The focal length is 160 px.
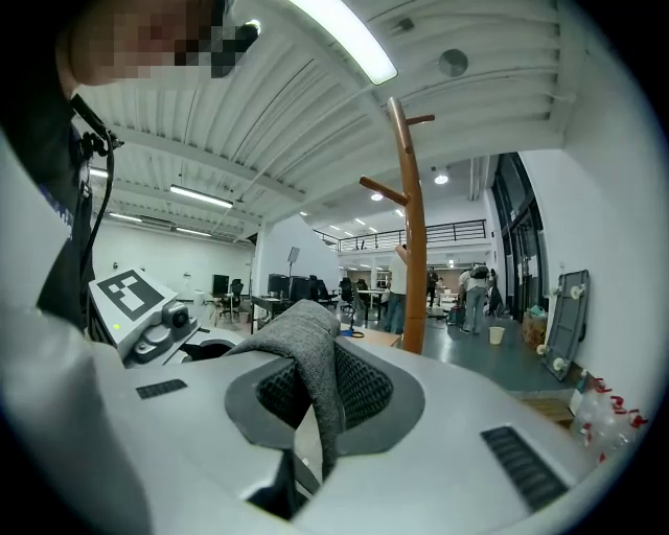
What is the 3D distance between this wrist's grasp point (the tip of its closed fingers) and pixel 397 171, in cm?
222.5

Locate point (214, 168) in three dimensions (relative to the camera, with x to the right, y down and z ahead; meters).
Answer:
(-1.701, -1.372, 1.746)

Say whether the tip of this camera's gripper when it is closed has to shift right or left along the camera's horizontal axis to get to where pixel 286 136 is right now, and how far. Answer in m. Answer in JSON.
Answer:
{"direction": "left", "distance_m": 0.543}

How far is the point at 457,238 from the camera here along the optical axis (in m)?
4.798

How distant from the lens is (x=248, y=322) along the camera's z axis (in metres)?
3.800

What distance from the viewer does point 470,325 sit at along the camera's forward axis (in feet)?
7.762

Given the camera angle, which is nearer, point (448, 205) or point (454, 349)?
point (454, 349)

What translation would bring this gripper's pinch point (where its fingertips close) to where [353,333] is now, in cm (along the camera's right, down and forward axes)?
(21.3, 65.3, 141.4)

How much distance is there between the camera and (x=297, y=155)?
1874mm

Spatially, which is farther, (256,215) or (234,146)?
(256,215)

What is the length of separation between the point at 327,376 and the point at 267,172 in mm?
2872

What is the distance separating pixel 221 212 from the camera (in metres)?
3.279

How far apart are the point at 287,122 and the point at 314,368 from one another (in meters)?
2.075

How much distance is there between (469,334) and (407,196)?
3525mm

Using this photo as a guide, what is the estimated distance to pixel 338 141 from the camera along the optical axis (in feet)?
5.356

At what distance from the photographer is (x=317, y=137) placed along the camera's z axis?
1.570m

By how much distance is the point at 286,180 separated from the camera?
2.470 m

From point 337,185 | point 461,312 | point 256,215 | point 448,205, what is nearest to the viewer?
point 337,185

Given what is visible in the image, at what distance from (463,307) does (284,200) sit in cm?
454.0

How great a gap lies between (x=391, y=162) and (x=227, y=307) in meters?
5.351

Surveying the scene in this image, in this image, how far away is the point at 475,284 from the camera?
2.299m

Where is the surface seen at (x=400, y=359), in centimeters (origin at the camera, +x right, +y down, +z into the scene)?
(3.6, 5.2, 7.4)

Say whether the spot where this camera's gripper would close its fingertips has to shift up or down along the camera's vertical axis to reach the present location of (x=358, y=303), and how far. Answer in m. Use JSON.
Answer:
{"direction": "down", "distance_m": 0.327}

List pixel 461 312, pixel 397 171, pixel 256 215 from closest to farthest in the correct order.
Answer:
pixel 397 171 < pixel 461 312 < pixel 256 215

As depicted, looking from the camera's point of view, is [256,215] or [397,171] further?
[256,215]

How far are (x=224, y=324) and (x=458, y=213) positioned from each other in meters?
8.085

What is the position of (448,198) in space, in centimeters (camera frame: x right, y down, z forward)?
(425.4, -244.8, 482.6)
